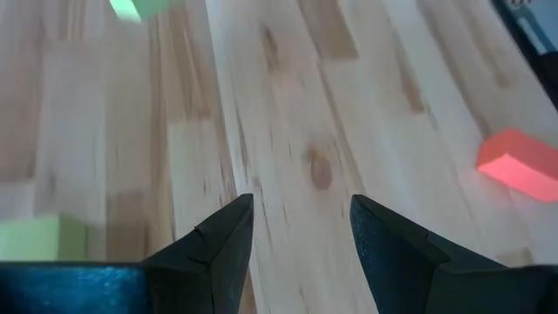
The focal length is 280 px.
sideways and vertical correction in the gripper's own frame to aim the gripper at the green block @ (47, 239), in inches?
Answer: 5.4 in to the left, 1.4 in down
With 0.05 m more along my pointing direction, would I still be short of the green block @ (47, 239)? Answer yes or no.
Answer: no
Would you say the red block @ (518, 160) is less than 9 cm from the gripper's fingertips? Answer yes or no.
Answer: no
